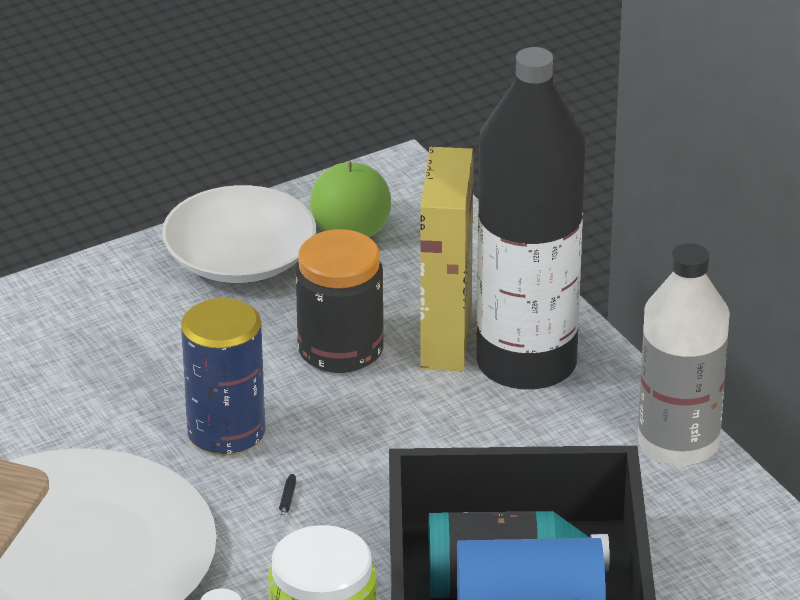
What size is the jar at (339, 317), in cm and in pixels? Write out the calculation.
Real span: about 12.4 cm
Endpoints: (338, 229), (340, 372)
Apparent span = sqrt((340 - 338)^2 + (372 - 229)^2) = 143 px
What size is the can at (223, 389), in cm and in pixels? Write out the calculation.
Real span: about 13.3 cm
Endpoints: (220, 298), (226, 454)
Apparent span = sqrt((226 - 220)^2 + (454 - 298)^2) = 156 px
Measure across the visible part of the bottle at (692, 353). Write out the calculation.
Real span: about 6.9 cm
Endpoints: (642, 351), (726, 356)
Apparent span = sqrt((726 - 642)^2 + (356 - 351)^2) = 84 px
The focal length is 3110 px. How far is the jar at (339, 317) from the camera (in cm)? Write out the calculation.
Distance from the camera = focal length * real span / apparent span = 3110 * 12.4 / 143 = 269.7 cm
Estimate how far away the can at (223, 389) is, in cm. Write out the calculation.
Distance from the camera = focal length * real span / apparent span = 3110 * 13.3 / 156 = 265.1 cm
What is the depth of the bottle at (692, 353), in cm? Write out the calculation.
Distance from the camera = focal length * real span / apparent span = 3110 * 6.9 / 84 = 255.5 cm
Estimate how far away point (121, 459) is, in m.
2.588
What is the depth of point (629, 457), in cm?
249.3
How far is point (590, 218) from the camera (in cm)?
413.8
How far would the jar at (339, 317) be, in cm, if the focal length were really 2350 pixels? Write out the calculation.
Distance from the camera = focal length * real span / apparent span = 2350 * 12.4 / 143 = 203.8 cm
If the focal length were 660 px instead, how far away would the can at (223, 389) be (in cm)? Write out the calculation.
Distance from the camera = focal length * real span / apparent span = 660 * 13.3 / 156 = 56.3 cm
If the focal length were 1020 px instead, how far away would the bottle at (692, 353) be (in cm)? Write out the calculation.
Distance from the camera = focal length * real span / apparent span = 1020 * 6.9 / 84 = 83.8 cm
